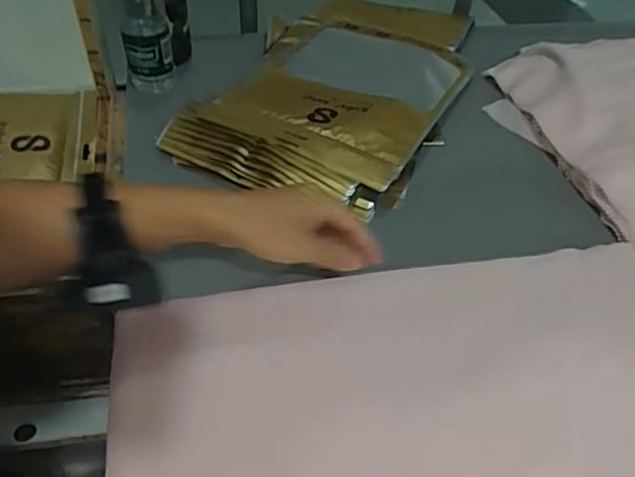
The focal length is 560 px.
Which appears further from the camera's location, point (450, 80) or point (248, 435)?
point (450, 80)

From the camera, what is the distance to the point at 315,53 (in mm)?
819

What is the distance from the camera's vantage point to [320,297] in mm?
515

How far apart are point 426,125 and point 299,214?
0.957 ft

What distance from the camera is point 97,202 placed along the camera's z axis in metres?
0.420

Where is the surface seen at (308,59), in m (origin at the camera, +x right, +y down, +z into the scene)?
(-0.011, -0.251, 0.821)

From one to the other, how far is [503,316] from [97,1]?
0.600 metres

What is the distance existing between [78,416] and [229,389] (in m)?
0.500

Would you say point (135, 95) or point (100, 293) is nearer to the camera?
point (100, 293)

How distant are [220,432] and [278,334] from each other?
98mm

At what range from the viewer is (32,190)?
403 mm

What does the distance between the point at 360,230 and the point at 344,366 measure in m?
0.120

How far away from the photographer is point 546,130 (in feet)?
2.400

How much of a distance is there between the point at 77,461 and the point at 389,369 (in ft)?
2.616

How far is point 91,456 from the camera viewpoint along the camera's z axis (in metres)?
1.026

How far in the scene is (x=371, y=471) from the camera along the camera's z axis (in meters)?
0.414

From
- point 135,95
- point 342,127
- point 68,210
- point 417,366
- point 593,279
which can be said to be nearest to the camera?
point 68,210

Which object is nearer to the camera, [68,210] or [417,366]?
[68,210]

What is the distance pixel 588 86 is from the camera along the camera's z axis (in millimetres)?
755

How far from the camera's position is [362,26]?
0.887 metres

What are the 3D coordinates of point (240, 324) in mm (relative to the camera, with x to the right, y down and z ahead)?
(-67, 76, 493)

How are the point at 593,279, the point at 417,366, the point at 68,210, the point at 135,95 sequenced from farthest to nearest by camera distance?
1. the point at 135,95
2. the point at 593,279
3. the point at 417,366
4. the point at 68,210

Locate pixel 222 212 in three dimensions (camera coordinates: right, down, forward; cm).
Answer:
(-7.3, -2.0, 44.1)
